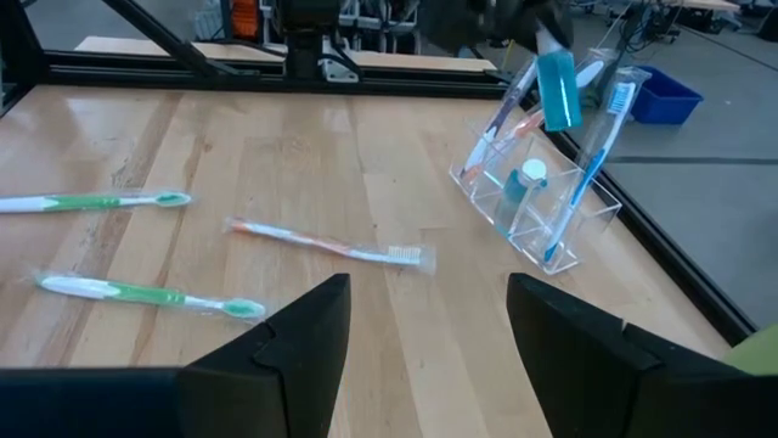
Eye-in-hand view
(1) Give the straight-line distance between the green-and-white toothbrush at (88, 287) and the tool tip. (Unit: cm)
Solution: The distance separating the green-and-white toothbrush at (88, 287) from the fingertips is 32.3 centimetres.
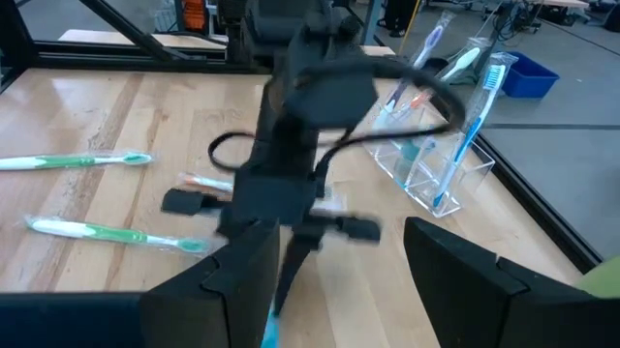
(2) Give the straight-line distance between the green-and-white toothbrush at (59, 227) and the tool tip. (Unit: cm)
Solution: The distance separating the green-and-white toothbrush at (59, 227) from the fingertips is 33.2 centimetres.
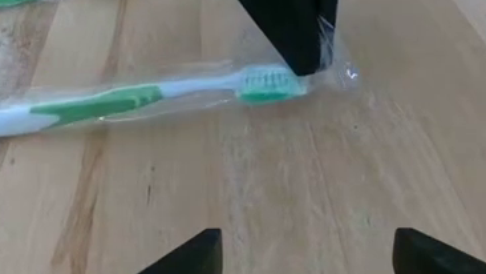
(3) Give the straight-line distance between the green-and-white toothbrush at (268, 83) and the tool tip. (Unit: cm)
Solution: The distance separating the green-and-white toothbrush at (268, 83) from the fingertips is 10.2 centimetres.
